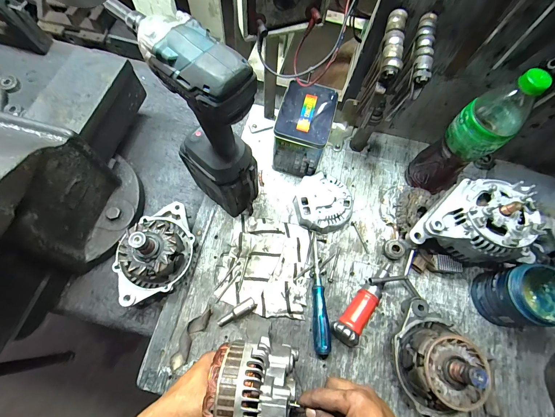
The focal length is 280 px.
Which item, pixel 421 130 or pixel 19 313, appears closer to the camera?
pixel 19 313

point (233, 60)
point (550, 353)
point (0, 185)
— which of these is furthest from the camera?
point (550, 353)

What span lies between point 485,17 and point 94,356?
1.67m

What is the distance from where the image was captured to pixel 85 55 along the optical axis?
0.52m

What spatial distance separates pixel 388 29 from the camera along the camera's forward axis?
0.39 m

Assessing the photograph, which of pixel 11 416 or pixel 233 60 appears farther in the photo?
pixel 11 416

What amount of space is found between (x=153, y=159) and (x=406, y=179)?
549mm

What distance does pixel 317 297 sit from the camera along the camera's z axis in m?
0.48

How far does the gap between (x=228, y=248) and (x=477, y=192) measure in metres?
0.42

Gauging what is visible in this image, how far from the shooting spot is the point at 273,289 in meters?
0.49

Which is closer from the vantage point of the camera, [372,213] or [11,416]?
[372,213]

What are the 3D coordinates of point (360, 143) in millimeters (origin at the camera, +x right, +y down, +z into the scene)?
(175, -136, 593)

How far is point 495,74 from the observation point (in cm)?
44.7

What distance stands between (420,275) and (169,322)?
45.7 centimetres

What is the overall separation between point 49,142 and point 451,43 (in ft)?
1.96

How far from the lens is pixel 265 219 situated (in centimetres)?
54.1

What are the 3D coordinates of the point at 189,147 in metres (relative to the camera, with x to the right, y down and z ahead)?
(-0.127, -0.088, 0.404)

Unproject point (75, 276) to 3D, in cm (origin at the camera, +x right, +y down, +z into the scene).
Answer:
(-36.5, 12.3, 50.6)

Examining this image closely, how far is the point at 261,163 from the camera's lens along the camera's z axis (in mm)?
593

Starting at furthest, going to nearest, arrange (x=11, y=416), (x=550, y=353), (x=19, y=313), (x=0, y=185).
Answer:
(x=11, y=416)
(x=550, y=353)
(x=19, y=313)
(x=0, y=185)

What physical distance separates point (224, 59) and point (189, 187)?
0.40 meters

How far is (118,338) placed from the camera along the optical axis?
1.30 meters

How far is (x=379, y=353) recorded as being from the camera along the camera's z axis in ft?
1.55
